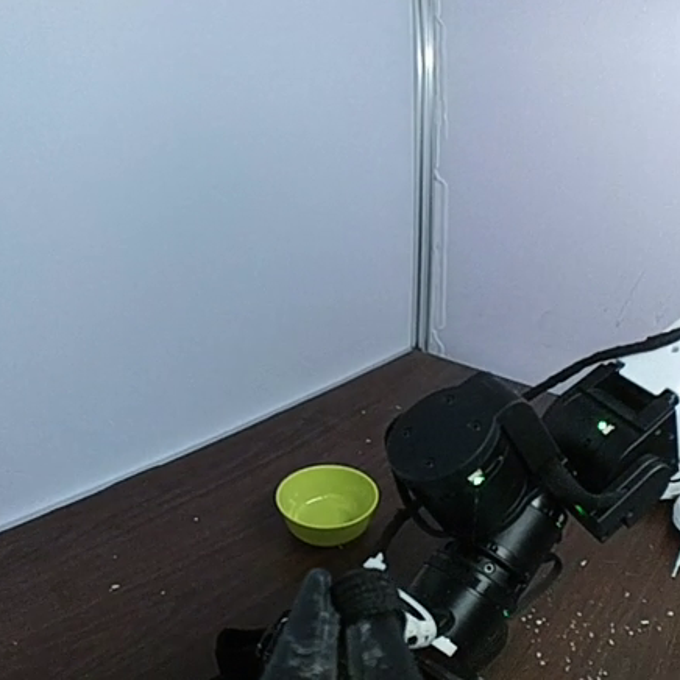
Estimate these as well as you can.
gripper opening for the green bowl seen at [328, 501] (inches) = 4.4
